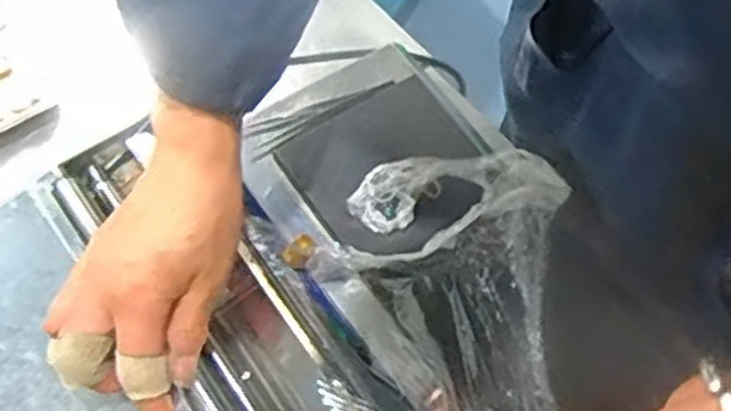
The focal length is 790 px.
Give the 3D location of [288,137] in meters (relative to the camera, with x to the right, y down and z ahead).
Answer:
(-0.053, -0.049, 0.590)

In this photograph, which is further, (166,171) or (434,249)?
(434,249)

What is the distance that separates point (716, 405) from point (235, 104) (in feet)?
0.91

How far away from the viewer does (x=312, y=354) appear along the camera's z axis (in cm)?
47.9

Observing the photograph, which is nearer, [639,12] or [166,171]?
[639,12]

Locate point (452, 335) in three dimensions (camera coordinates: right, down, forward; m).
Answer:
(0.055, 0.080, 0.480)

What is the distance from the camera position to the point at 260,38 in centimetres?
40.5

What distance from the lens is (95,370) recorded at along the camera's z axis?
432 mm

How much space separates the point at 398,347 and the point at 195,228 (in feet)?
0.46

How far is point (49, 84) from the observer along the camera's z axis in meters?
0.68

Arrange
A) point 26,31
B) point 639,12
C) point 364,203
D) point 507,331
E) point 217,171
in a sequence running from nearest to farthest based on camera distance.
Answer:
point 639,12
point 217,171
point 507,331
point 364,203
point 26,31

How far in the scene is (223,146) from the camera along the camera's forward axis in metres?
0.42

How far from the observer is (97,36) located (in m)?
0.69

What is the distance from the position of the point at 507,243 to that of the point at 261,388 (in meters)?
0.18

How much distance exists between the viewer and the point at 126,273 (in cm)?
41.6

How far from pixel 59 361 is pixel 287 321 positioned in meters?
0.12

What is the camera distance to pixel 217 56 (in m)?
0.40

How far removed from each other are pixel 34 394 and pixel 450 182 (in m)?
0.28

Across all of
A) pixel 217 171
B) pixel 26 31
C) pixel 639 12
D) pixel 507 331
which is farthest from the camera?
pixel 26 31

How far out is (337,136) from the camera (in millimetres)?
586

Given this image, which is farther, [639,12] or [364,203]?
[364,203]

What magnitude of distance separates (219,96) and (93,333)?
139 millimetres

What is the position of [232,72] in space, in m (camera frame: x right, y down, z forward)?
(-0.063, -0.066, 0.405)
